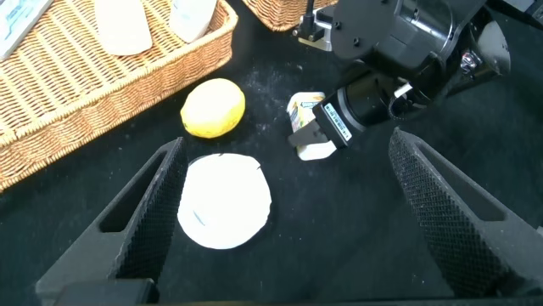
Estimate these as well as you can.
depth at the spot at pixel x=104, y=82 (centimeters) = 34
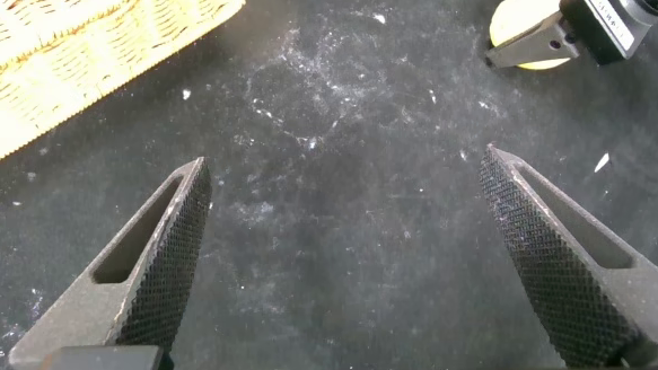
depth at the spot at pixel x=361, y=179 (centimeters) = 25
